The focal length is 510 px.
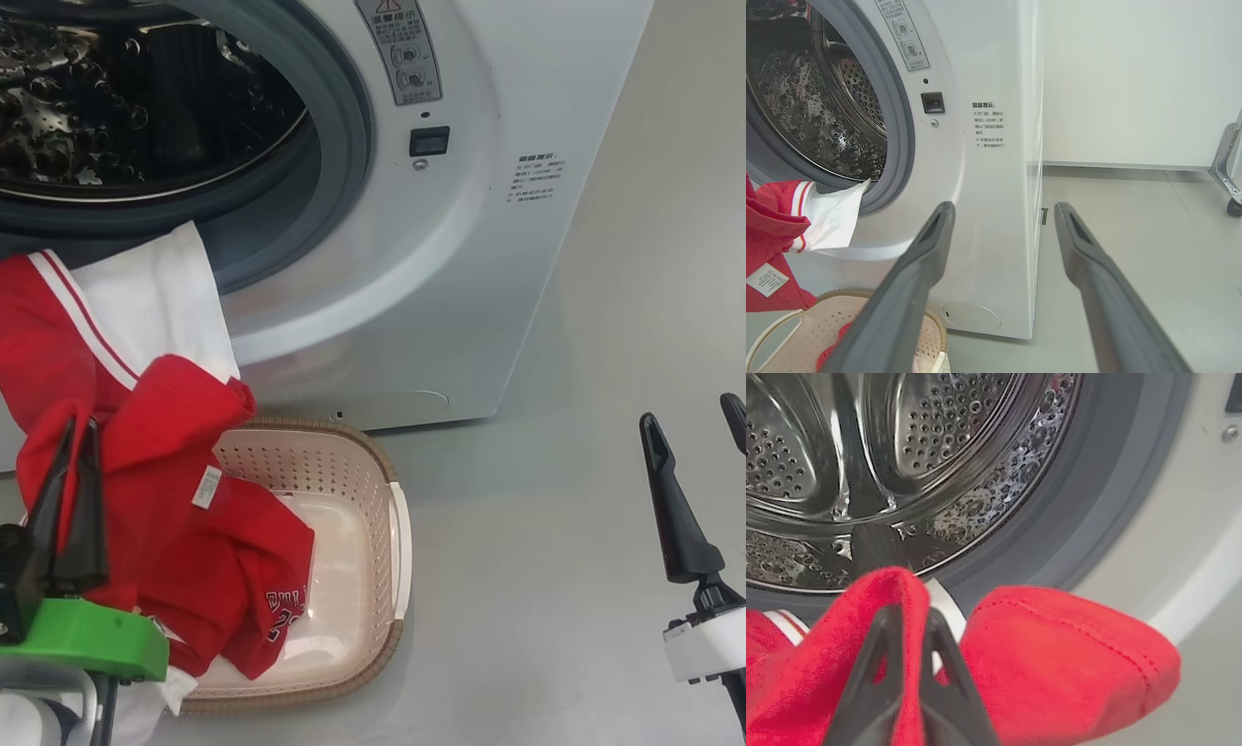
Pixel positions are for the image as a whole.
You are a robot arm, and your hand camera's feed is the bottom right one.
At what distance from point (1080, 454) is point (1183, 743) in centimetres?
22.5

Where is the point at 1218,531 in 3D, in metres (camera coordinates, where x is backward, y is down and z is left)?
(-0.282, -0.015, -0.113)

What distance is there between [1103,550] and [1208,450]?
0.217 feet

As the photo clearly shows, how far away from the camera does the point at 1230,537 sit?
0.925ft

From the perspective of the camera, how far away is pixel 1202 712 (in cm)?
35.4

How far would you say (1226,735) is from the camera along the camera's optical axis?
383 millimetres

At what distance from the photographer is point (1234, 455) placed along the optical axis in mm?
258

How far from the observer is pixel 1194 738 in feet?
1.23

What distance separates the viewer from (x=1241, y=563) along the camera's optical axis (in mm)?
282

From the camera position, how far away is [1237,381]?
0.23 meters

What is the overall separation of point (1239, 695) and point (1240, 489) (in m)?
0.15

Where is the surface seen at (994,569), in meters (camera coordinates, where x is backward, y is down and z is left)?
(-0.283, 0.006, 0.000)

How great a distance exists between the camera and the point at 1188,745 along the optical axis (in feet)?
1.23

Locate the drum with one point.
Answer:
(822, 375)

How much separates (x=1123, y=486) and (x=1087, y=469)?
18 millimetres
